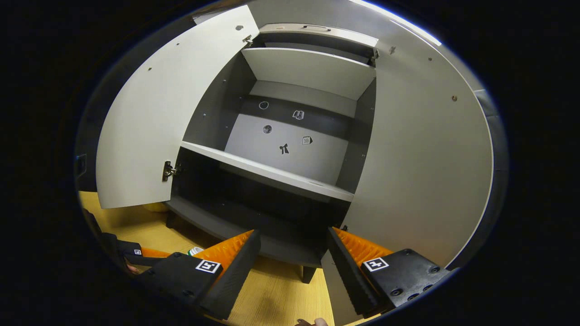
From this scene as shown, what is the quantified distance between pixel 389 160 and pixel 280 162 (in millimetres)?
412

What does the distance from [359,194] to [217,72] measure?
53.5 cm

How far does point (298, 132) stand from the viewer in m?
0.550

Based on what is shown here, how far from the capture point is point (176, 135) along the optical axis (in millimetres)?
280

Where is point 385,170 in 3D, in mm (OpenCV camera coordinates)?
(148, 7, 192)

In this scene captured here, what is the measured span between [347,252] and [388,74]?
373 millimetres

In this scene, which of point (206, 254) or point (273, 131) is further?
point (273, 131)

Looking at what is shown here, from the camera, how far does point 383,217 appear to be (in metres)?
0.158

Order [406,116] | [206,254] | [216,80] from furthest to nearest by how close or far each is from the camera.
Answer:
[216,80]
[406,116]
[206,254]

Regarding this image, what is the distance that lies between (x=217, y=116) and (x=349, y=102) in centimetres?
54.1

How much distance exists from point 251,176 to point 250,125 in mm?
243

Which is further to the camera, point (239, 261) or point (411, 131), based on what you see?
point (411, 131)

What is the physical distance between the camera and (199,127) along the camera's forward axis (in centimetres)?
37.3

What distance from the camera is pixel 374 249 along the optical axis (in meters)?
0.083

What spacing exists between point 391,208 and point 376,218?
0.115 feet

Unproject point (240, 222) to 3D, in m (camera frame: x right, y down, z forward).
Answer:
(-0.156, 0.196, 0.396)

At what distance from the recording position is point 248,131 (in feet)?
1.850

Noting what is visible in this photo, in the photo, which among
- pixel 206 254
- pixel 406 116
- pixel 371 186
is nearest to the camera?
pixel 206 254

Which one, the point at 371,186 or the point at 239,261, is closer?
the point at 239,261

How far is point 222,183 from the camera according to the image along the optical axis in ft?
1.854

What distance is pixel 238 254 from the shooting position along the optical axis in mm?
91

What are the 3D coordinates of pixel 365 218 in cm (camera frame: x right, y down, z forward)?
(12.3, 9.6, 20.3)

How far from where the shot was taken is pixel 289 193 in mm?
551
